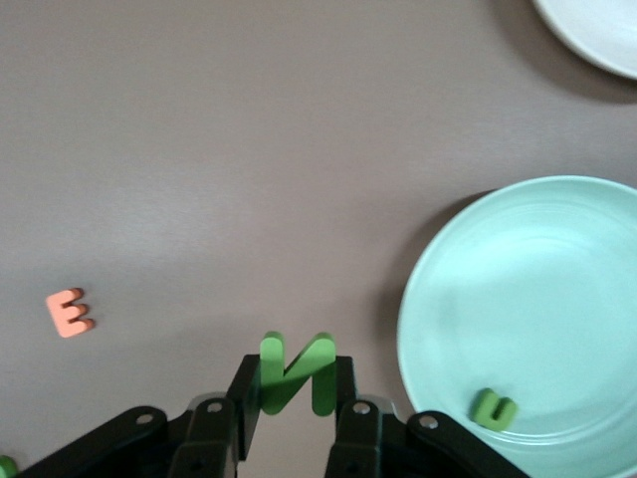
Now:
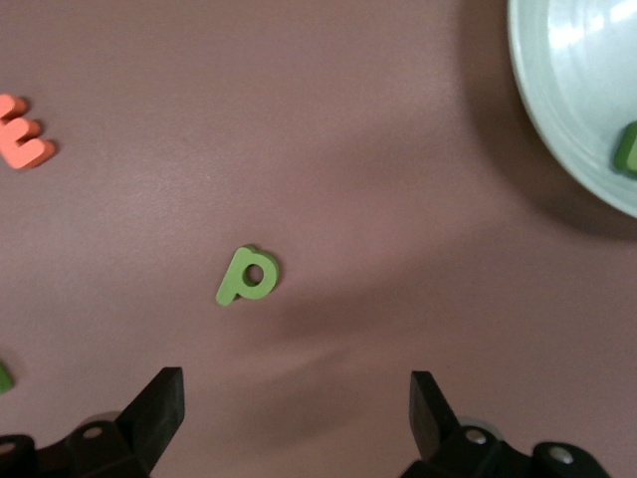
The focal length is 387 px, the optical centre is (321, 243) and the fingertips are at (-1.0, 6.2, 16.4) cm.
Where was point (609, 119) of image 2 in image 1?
[470, 381]
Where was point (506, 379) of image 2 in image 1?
out of view
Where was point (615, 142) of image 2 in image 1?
[472, 400]
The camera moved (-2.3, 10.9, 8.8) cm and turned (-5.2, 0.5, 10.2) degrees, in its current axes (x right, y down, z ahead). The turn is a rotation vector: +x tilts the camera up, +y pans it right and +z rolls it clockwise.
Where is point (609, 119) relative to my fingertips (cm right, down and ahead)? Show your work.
In image 1: (470, 381)
Lens distortion: small
Corrected for the turn = (470, 381) rotated by (5.2, -0.5, -10.2) degrees = (481, 315)
Parallax in y = 315 - 119 = 196 px
Pixels from centre = 315 - 243 = 72 px
Depth = (focal length · move down - pixels from centre · move ahead) / parallax = (387 · 10.9 - 72 · 8.8) / 196 = (4218.3 - 633.6) / 196 = 3584.7 / 196 = 18.3 cm
Right of the camera ≈ 13.8 cm
Down from the camera ≈ -6.0 cm
Offset = (right, down, depth) - fingertips = (13.8, -6.0, 18.3) - (-1.0, 6.2, 16.4) = (14.8, -12.2, 1.9) cm
Would the fingertips close on that exact spot? no
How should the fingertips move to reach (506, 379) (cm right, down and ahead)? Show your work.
In image 1: out of view, so can't triangulate
Depth ≈ 21.0 cm
Right of the camera = (x - centre x) · depth / focal length = (506 - 321) · 21.0 / 387 = 10.0 cm
Down from the camera = (y - centre y) · depth / focal length = (379 - 243) · 21.0 / 387 = 7.4 cm
Offset = (right, down, depth) - fingertips = (10.0, 7.4, 21.0) - (-1.0, 6.2, 16.4) = (11.0, 1.2, 4.6) cm
Would the fingertips close on that exact spot? no
